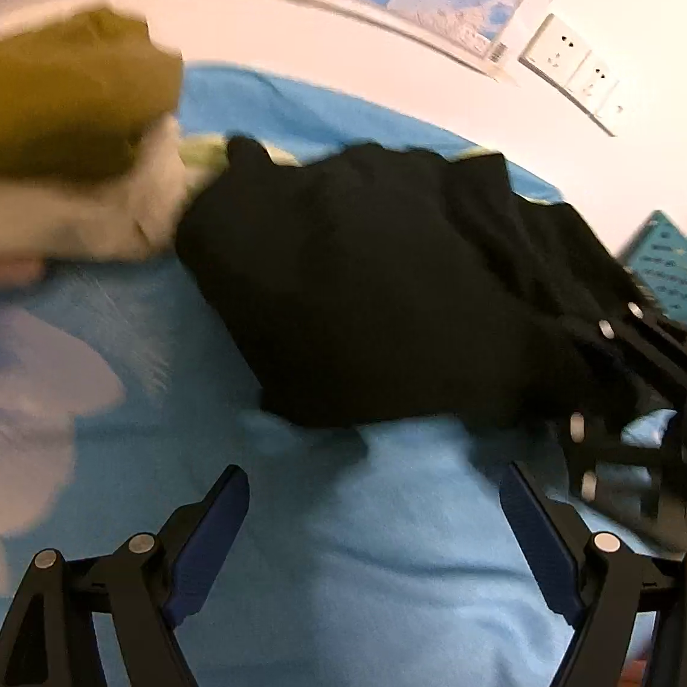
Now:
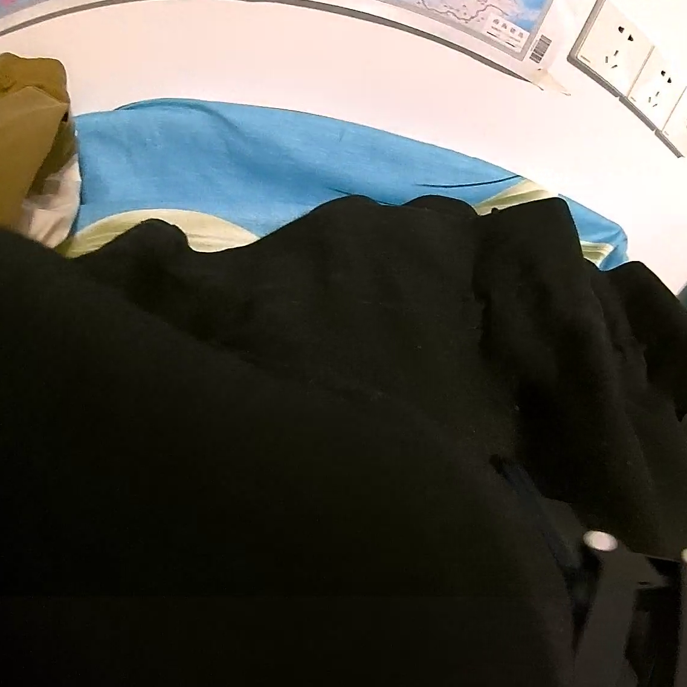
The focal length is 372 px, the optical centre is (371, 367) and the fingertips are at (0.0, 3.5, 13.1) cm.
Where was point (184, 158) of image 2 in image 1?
[239, 111]
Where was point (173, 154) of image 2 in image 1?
[231, 107]
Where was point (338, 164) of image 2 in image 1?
[351, 126]
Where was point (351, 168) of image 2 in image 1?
[359, 130]
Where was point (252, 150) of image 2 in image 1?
[290, 110]
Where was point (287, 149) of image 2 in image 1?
[315, 112]
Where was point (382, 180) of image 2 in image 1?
[382, 139]
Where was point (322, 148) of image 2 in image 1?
[338, 114]
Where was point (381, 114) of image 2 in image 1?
[381, 95]
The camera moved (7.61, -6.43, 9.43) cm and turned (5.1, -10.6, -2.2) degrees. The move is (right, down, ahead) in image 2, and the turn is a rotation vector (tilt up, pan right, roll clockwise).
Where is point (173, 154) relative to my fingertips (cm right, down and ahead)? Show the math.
Match in image 1: (231, 107)
Lens distortion: too large to triangulate
Depth by eye ≈ 20.8 cm
Right of the camera ≈ -14.4 cm
Down from the camera ≈ -15.4 cm
From the fingertips = (right, down, depth) - fingertips = (-14.4, -15.4, 20.8) - (0.0, 3.5, 13.1) = (-14.4, -18.9, 7.7) cm
Between the fingers? no
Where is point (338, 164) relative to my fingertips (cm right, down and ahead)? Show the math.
Match in image 1: (351, 126)
Lens distortion: large, but it has little effect on this depth
Without the rotation = (351, 126) rotated by (-5.1, 10.6, 2.2) degrees = (428, 169)
Shift in x = 428 - 338 = 90 px
Pixels from centre = 428 - 371 = 57 px
Depth = (focal length * move right - pixels from centre * move ahead) / shift = (372 * 7.61 - 57 * 9.43) / 90 = (2830.92 - 537.51) / 90 = 2293.41 / 90 = 25.5 cm
Right of the camera ≈ -2.6 cm
Down from the camera ≈ -15.7 cm
From the fingertips = (right, down, depth) - fingertips = (-2.6, -15.7, 25.5) - (0.0, 3.5, 13.1) = (-2.6, -19.2, 12.4) cm
Between the fingers? no
